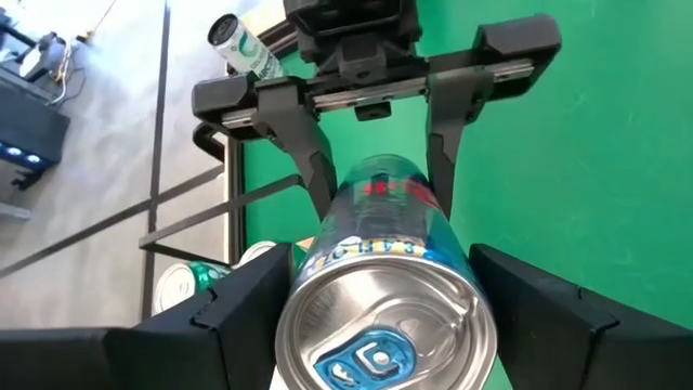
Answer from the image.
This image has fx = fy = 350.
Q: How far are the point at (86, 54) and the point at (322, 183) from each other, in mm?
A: Just about 4297 mm.
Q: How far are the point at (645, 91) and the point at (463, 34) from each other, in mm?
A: Just about 243 mm.
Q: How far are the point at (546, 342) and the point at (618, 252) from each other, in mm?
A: Just about 370 mm.
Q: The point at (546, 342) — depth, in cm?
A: It's 7.1 cm away.
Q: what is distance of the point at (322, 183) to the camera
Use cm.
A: 20.5 cm, roughly.
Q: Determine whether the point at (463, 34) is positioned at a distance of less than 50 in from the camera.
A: yep
